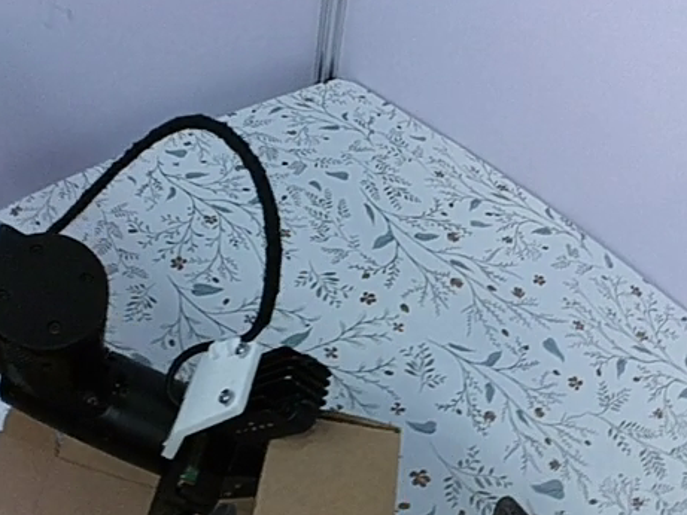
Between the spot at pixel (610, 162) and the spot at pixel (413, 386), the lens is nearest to the spot at pixel (413, 386).
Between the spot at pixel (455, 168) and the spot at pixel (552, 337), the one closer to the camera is the spot at pixel (552, 337).
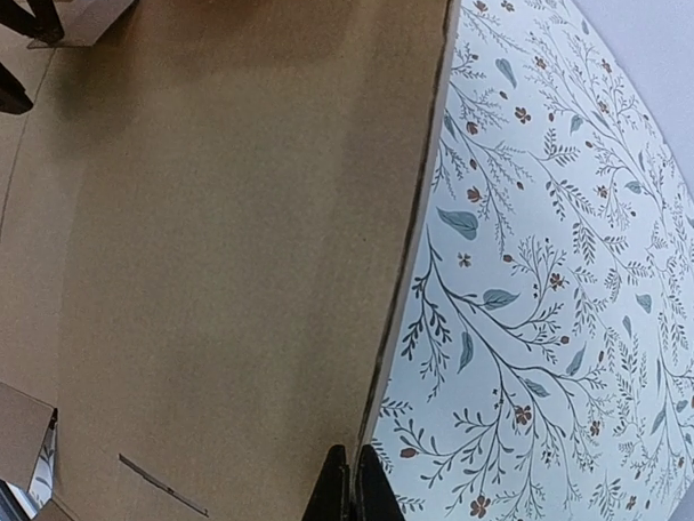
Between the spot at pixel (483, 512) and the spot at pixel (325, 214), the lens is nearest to the spot at pixel (325, 214).
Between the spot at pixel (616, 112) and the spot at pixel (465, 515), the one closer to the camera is the spot at pixel (465, 515).
